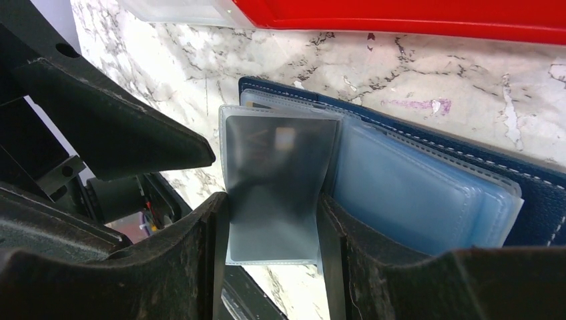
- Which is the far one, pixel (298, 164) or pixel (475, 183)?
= pixel (298, 164)
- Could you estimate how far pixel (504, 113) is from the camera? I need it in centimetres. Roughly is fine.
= 9
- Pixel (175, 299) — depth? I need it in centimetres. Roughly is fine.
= 7
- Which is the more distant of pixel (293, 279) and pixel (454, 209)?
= pixel (293, 279)
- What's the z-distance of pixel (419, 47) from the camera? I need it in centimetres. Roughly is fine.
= 10
